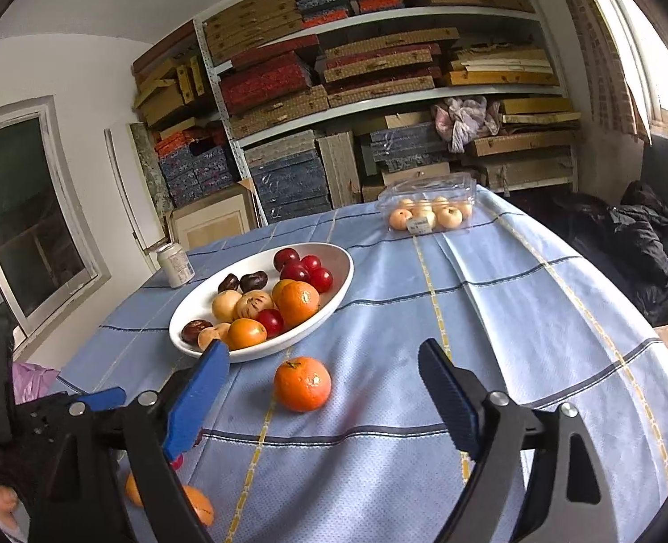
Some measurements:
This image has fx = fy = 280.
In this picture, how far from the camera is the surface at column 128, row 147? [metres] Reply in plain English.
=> Relative to the camera, the surface at column 128, row 147 sits at a depth of 1.194 metres.
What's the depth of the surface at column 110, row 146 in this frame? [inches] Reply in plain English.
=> In this image, the depth of the surface at column 110, row 146 is roughly 42.3 inches.
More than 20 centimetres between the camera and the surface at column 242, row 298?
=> Yes
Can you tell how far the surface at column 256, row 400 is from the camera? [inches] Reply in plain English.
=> From the lens, the surface at column 256, row 400 is about 8.8 inches away.
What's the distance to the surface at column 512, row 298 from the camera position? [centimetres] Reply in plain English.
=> The camera is separated from the surface at column 512, row 298 by 24.2 centimetres.
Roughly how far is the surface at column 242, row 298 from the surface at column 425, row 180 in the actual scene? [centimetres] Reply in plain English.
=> A string stretched from the surface at column 242, row 298 to the surface at column 425, row 180 would measure 37.1 centimetres.
